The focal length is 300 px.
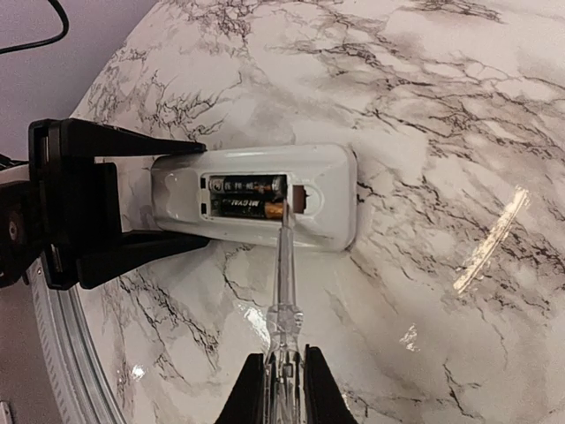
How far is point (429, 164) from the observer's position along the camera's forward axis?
0.132 m

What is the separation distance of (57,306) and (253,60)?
33.2cm

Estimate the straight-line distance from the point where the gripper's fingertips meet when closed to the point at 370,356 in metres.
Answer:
0.048

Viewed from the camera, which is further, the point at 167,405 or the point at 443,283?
the point at 167,405

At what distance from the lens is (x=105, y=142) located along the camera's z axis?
0.463 ft

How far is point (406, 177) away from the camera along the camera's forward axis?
0.136 metres

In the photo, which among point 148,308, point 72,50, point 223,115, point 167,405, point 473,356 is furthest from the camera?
point 72,50

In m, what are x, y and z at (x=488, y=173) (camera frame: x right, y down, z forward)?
(0.097, -0.017, 0.115)

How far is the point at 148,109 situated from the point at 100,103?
0.175 meters

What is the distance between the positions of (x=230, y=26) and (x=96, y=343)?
321mm

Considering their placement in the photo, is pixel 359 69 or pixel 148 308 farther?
pixel 148 308

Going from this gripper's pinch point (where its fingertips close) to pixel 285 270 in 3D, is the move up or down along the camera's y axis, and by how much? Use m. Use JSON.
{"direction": "up", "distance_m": 0.029}

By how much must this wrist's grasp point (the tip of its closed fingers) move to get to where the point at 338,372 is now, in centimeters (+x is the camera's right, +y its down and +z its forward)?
(2.6, 2.2, 2.9)

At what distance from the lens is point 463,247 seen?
0.371ft

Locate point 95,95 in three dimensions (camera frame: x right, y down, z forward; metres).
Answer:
(-0.296, -0.187, 0.417)

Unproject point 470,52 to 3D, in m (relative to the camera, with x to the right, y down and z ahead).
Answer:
(0.111, -0.090, 0.134)

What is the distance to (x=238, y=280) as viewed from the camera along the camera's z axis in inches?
6.52

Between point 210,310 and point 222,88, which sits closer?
point 210,310

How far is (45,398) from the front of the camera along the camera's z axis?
25.0 centimetres

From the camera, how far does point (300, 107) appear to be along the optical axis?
18.3cm

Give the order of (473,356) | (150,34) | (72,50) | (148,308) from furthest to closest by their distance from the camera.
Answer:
(72,50) > (150,34) > (148,308) > (473,356)

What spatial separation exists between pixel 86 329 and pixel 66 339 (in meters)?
0.051

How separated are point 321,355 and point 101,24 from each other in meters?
0.645

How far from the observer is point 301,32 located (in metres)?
0.207

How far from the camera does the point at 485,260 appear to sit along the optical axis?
0.349 feet

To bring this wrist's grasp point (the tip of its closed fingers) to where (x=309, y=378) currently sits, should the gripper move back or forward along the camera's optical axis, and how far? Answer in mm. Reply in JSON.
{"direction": "back", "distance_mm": 20}

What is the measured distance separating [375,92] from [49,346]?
1.354 ft
